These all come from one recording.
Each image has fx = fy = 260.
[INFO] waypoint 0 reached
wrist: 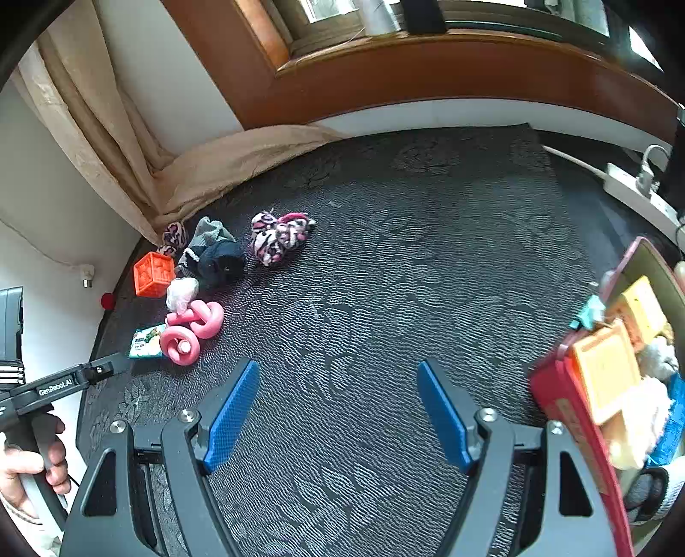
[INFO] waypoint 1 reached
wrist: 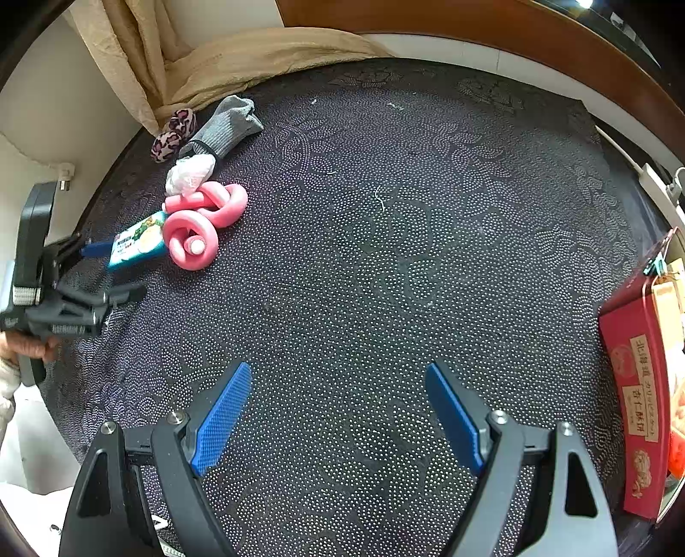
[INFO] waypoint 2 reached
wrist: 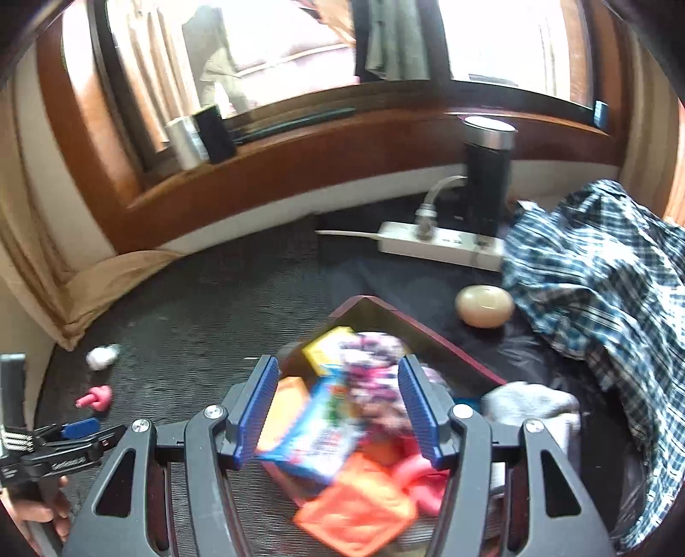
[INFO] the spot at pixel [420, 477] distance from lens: 14.1 cm.
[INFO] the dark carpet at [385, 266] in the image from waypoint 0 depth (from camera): 24.7 cm.
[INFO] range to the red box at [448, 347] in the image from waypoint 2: 21.9 cm.
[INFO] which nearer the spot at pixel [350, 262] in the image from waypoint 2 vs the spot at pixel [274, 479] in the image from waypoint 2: The spot at pixel [274, 479] in the image from waypoint 2.
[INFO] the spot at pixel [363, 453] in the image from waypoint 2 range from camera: 17.0 cm.
